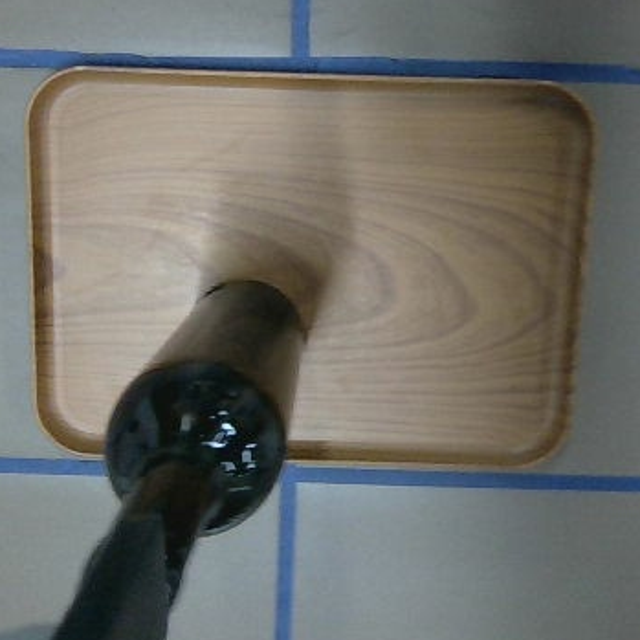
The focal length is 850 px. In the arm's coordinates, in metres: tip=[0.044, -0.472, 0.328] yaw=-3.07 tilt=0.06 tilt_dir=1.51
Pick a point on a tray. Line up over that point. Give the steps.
Tray: pixel (413, 209)
Going straight down, the gripper lands at: (378, 236)
Gap right in the image ≈ 0.019 m
Gap up in the image ≈ 0.016 m
Image right, in the arm's axes = (cos(yaw), sin(yaw)) = (cos(-3.07), sin(-3.07)) = (-0.997, -0.072)
Image up, in the arm's axes = (-sin(yaw), cos(yaw)) = (0.072, -0.997)
Move = gap right · image right + gap up · image up = 0.019 · (-0.997, -0.072) + 0.016 · (0.072, -0.997) = (-0.018, -0.017) m
Target = tip + move = (0.044, -0.472) + (-0.018, -0.017) = (0.026, -0.489) m
Length of the move = √((-0.018)² + (-0.017)²) = 0.025 m
Lined up before the move (within 0.02 m)? 0.025 ≥ 0.02, so no
